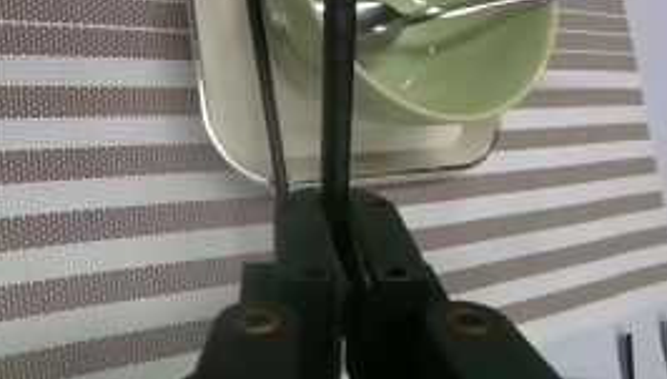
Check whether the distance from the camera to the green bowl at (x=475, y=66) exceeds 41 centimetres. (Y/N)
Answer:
N
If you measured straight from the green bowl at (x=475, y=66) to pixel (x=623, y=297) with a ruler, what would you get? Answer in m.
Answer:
approx 0.191 metres
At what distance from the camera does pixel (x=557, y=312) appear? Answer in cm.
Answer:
I'd say 30.8 centimetres.
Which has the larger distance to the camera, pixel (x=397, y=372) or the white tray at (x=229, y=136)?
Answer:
The farther one is the white tray at (x=229, y=136).
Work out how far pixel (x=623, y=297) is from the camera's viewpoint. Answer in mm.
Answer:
Close to 341 millimetres.
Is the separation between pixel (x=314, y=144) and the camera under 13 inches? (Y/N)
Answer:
Y
